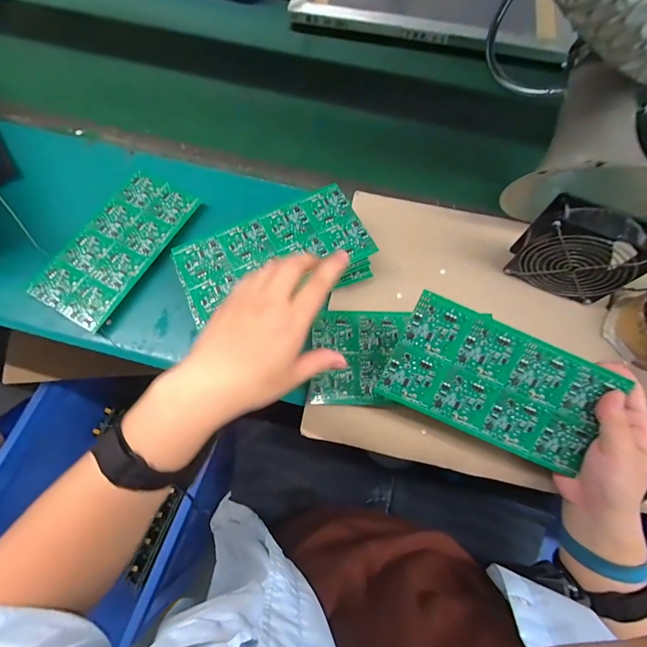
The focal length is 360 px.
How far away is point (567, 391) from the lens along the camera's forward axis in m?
0.352

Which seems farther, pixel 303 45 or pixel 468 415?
pixel 303 45

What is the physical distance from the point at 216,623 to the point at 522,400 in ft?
1.036

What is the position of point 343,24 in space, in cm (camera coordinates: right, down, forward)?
(3.6, -54.4, 65.9)

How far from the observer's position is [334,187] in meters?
0.467

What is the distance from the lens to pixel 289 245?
0.439 metres

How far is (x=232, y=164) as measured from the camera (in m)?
0.546

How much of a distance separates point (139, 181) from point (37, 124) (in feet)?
0.720

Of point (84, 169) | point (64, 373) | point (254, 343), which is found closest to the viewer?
point (254, 343)

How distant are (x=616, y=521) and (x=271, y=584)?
0.319 metres

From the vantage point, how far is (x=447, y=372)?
36.0 cm

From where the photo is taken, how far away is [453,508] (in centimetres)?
53.5

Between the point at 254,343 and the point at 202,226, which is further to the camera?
the point at 202,226

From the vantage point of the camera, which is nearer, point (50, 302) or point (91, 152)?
point (50, 302)

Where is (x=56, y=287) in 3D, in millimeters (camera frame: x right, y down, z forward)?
(-333, -44, 452)

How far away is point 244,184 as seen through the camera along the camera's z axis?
0.525 meters

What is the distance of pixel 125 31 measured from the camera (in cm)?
73.9

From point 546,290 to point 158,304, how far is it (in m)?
0.505

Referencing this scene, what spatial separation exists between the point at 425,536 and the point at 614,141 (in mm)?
486

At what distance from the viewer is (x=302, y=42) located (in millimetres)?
706

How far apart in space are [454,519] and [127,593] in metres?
0.714

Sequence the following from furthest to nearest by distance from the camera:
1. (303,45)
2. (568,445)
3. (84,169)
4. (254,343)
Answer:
(303,45) → (84,169) → (568,445) → (254,343)

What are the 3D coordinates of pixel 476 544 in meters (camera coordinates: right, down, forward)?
(0.217, 0.313, 0.513)
